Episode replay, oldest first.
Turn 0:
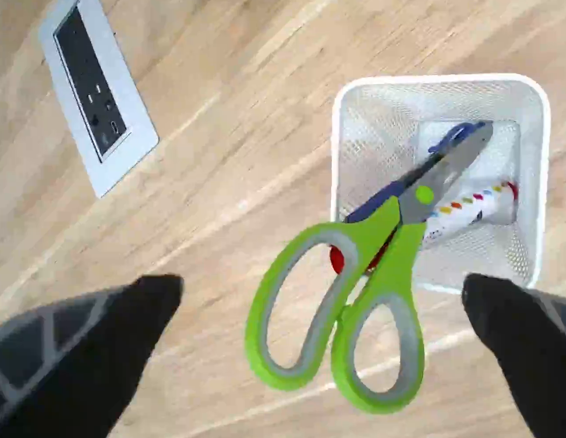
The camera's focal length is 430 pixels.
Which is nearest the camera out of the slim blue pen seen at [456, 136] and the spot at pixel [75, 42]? The slim blue pen seen at [456, 136].
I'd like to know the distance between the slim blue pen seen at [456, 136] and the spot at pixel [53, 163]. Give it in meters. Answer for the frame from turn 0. 0.480 m.
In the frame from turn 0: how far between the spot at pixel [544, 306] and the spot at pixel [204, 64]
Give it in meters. 0.359 m.
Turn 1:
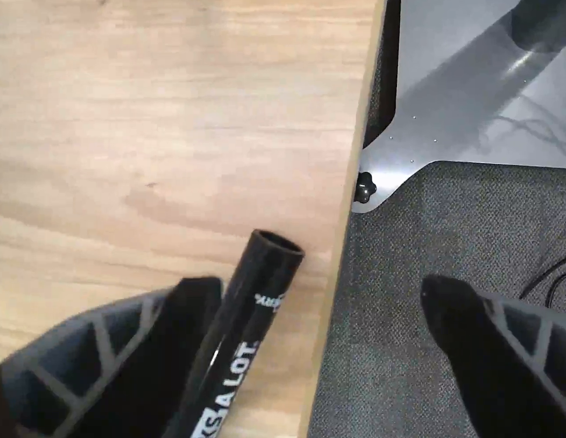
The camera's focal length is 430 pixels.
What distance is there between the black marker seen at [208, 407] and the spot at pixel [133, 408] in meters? 0.063 m.
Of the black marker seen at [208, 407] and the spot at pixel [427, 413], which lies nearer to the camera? The black marker seen at [208, 407].
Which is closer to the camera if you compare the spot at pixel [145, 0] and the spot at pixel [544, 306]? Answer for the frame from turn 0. The spot at pixel [544, 306].
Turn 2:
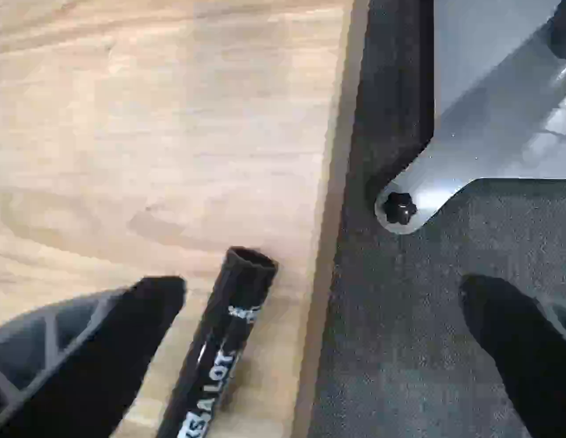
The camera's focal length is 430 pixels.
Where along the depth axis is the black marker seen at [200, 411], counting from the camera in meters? 0.159 m.
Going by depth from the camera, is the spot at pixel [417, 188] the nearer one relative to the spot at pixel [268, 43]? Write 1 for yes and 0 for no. 0
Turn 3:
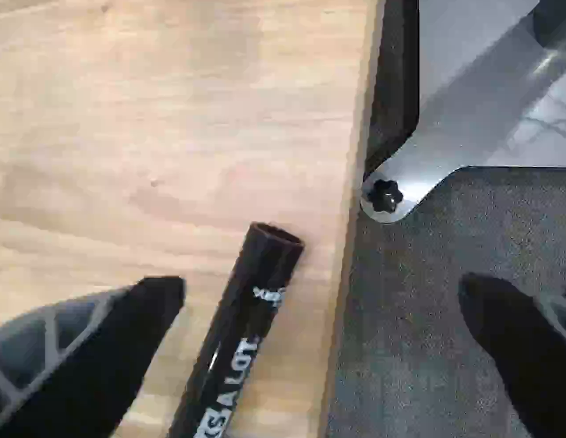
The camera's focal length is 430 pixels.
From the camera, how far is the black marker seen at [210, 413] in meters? 0.142 m.
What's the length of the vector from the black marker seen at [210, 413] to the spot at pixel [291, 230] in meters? 0.065 m.
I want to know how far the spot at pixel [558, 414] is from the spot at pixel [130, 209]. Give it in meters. 0.149 m.
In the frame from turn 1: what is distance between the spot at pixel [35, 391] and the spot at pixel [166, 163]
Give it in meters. 0.102 m.
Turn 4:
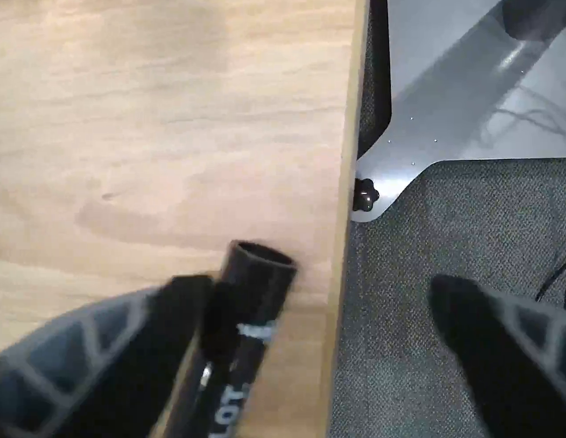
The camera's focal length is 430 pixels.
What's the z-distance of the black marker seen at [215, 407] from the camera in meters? 0.112 m.
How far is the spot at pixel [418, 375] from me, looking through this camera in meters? 0.841 m.
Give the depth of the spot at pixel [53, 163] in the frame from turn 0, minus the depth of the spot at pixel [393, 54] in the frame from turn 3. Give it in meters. -0.327 m.
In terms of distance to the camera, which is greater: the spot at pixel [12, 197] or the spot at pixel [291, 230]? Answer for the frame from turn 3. The spot at pixel [12, 197].
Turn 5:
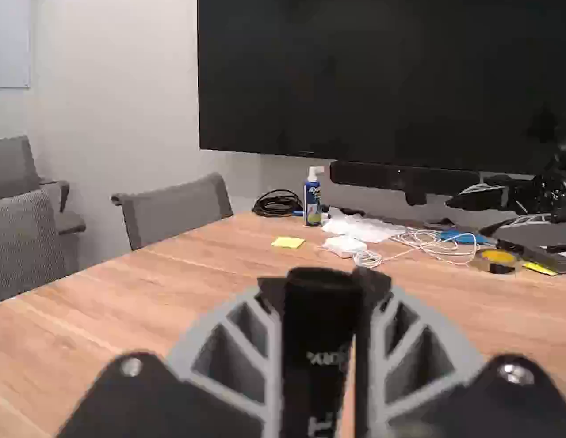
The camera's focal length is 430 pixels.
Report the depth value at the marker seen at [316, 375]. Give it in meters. 0.103 m.
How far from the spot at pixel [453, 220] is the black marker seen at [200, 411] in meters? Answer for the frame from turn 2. 0.776 m.
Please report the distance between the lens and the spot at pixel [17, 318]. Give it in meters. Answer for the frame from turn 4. 0.142 m.
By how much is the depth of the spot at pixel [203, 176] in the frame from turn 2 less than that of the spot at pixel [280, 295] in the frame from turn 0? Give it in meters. 0.197 m.
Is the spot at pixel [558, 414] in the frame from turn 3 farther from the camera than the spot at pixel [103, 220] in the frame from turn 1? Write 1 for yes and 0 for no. 0
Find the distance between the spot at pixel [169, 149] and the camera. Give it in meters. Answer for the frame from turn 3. 0.162 m.
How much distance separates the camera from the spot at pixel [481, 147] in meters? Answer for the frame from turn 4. 0.724 m.
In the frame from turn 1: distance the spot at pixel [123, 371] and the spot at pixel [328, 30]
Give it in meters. 0.125 m.
